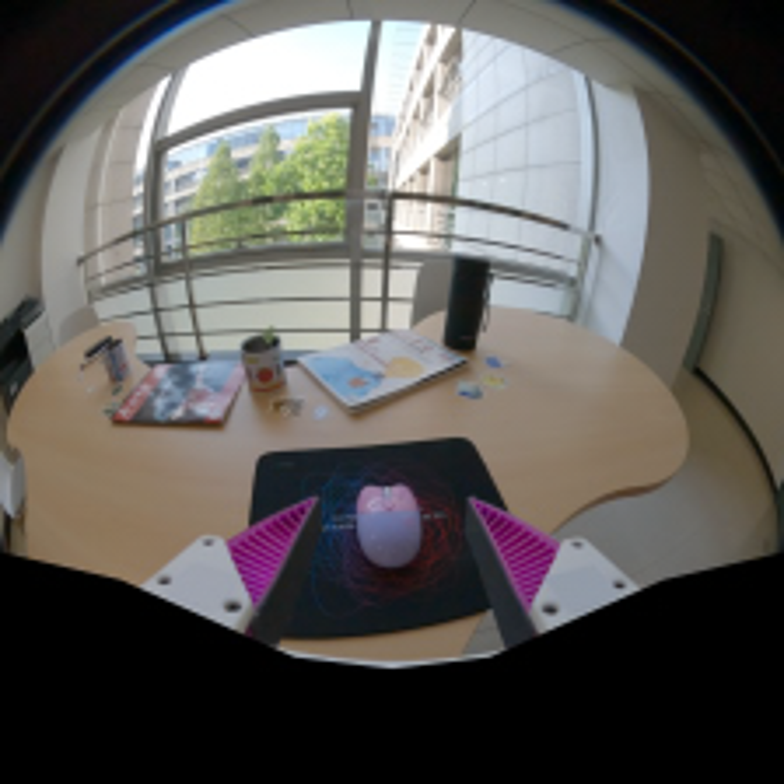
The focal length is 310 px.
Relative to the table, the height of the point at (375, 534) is 1.6 inches.
